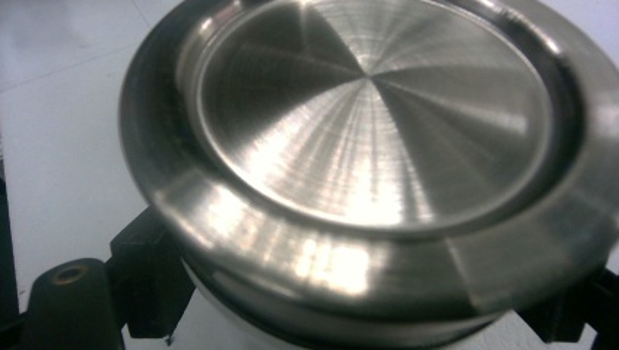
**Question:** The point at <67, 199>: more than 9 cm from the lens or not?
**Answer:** Yes.

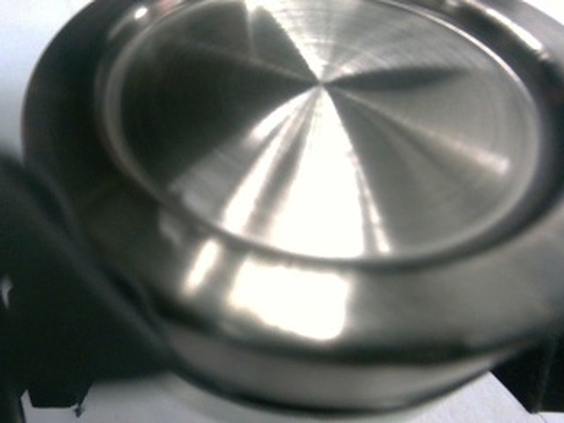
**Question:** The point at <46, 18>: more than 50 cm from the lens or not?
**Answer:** No.

